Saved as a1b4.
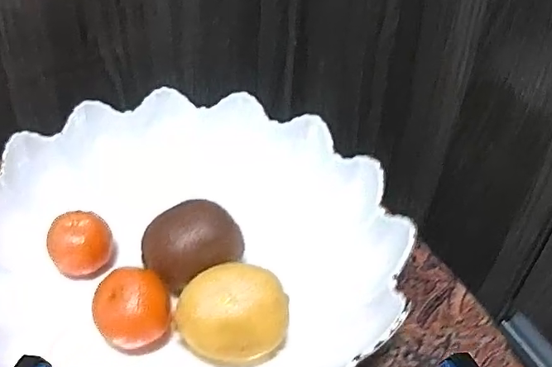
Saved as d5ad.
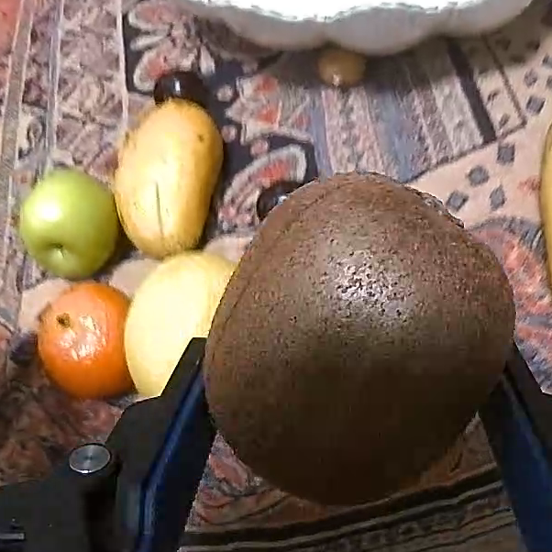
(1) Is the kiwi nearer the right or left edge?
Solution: Right
